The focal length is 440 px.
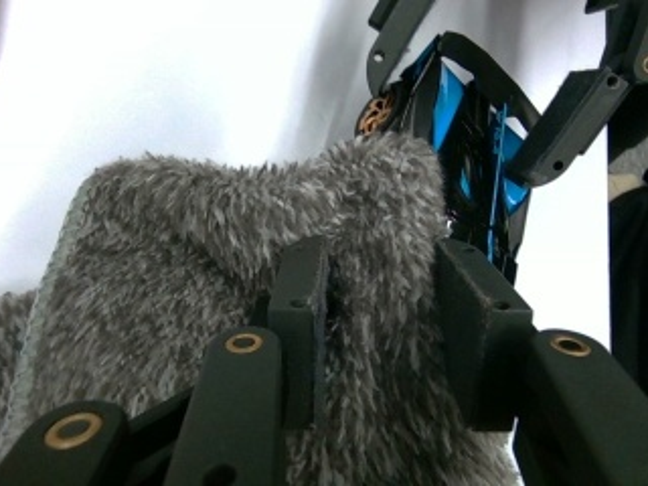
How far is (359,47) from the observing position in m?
0.189

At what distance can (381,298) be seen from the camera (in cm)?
8.4

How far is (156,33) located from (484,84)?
125 mm

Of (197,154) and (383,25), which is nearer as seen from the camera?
(383,25)

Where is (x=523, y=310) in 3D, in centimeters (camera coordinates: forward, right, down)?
(6.7, 3.1, 1.1)

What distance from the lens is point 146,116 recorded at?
0.532ft

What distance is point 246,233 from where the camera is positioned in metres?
0.093

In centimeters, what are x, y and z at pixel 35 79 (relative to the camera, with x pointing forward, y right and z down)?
(15.7, -10.1, -5.7)

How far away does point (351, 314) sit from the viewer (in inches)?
3.32

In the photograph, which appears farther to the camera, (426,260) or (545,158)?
(545,158)

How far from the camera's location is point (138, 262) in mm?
100

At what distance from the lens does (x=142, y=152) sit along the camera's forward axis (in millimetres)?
158

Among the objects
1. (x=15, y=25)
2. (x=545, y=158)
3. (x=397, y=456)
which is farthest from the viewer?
(x=15, y=25)

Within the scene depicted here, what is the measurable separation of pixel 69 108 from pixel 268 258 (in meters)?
0.113

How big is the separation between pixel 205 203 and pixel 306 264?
2.9cm

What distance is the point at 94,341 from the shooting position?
9.8 centimetres

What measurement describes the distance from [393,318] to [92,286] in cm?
6.8
